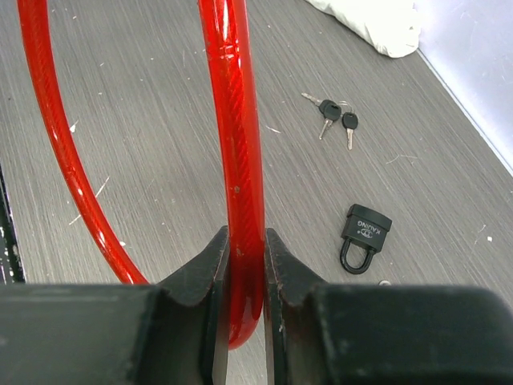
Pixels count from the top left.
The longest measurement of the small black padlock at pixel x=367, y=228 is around 0.09 m.
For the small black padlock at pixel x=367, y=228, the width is 0.05 m.
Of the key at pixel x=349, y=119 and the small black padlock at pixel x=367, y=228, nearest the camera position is the small black padlock.
